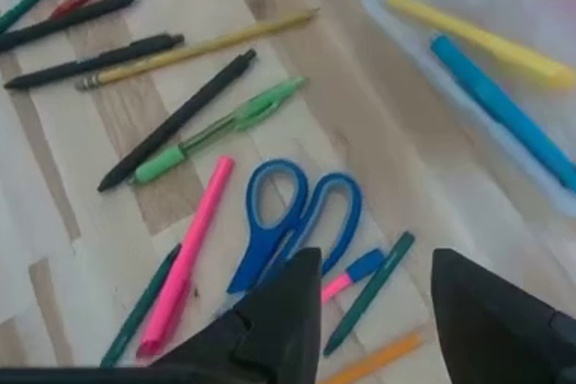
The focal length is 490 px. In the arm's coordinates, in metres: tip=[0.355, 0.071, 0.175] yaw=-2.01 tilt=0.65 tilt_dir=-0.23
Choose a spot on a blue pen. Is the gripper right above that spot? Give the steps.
Blue pen: at (472, 79)
Spot straight below the gripper: (399, 302)
Offset right in the picture ≈ 0.050 m
Offset up in the picture ≈ 0.135 m
Picture right, in the arm's axes = (cos(yaw), sin(yaw)) = (cos(-2.01), sin(-2.01)) = (-0.425, -0.905)
Picture up, in the arm's axes = (-sin(yaw), cos(yaw)) = (0.905, -0.425)
Move = offset right × picture right + offset up × picture up = 0.050 × (-0.425, -0.905) + 0.135 × (0.905, -0.425) = (0.101, -0.103) m
New position = tip + move = (0.355, 0.071) + (0.101, -0.103) = (0.456, -0.032) m
Distance to move = √(0.101² + (-0.103)²) = 0.144 m
Lined up (within 0.02 m)? 0.144 ≥ 0.02, so no
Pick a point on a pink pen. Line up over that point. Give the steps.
Pink pen: at (170, 303)
Spot straight below the gripper: (399, 302)
Offset right in the picture ≈ -0.140 m
Offset up in the picture ≈ 0.000 m
Picture right, in the arm's axes = (cos(yaw), sin(yaw)) = (cos(-2.01), sin(-2.01)) = (-0.425, -0.905)
Picture up, in the arm's axes = (-sin(yaw), cos(yaw)) = (0.905, -0.425)
Move = offset right × picture right + offset up × picture up = -0.140 × (-0.425, -0.905) + 0.000 × (0.905, -0.425) = (0.060, 0.127) m
New position = tip + move = (0.355, 0.071) + (0.060, 0.127) = (0.415, 0.198) m
Distance to move = √(0.060² + 0.127²) = 0.140 m
Lined up before the move (within 0.02 m)? 0.140 ≥ 0.02, so no
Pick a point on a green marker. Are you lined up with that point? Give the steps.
Green marker: at (257, 109)
Spot straight below the gripper: (399, 302)
Offset right in the picture ≈ -0.090 m
Offset up in the picture ≈ 0.127 m
Picture right, in the arm's axes = (cos(yaw), sin(yaw)) = (cos(-2.01), sin(-2.01)) = (-0.425, -0.905)
Picture up, in the arm's axes = (-sin(yaw), cos(yaw)) = (0.905, -0.425)
Move = offset right × picture right + offset up × picture up = -0.090 × (-0.425, -0.905) + 0.127 × (0.905, -0.425) = (0.153, 0.027) m
New position = tip + move = (0.355, 0.071) + (0.153, 0.027) = (0.508, 0.098) m
Distance to move = √(0.153² + 0.027²) = 0.155 m
Lined up (within 0.02 m)? 0.155 ≥ 0.02, so no
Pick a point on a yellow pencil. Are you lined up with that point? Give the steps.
Yellow pencil: at (552, 73)
Spot straight below the gripper: (399, 302)
Offset right in the picture ≈ 0.099 m
Offset up in the picture ≈ 0.135 m
Picture right, in the arm's axes = (cos(yaw), sin(yaw)) = (cos(-2.01), sin(-2.01)) = (-0.425, -0.905)
Picture up, in the arm's axes = (-sin(yaw), cos(yaw)) = (0.905, -0.425)
Move = offset right × picture right + offset up × picture up = 0.099 × (-0.425, -0.905) + 0.135 × (0.905, -0.425) = (0.080, -0.147) m
New position = tip + move = (0.355, 0.071) + (0.080, -0.147) = (0.435, -0.076) m
Distance to move = √(0.080² + (-0.147)²) = 0.167 m
Lined up (within 0.02 m)? 0.167 ≥ 0.02, so no
